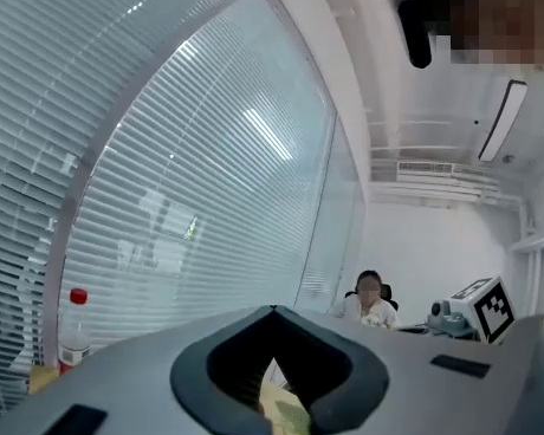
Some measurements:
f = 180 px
As far as I can tell, the point at [136, 332] is 34 cm from the camera.
From the point at [247, 248] to the point at [220, 131] it is 42 cm.
As for the point at [115, 287] and the point at [382, 190], the farther away is the point at [382, 190].
Measured point to point, the point at [129, 85] and the point at [115, 287] are 47 cm apart.
The point at [220, 131] is more remote from the camera than the point at [129, 85] by 23 cm.
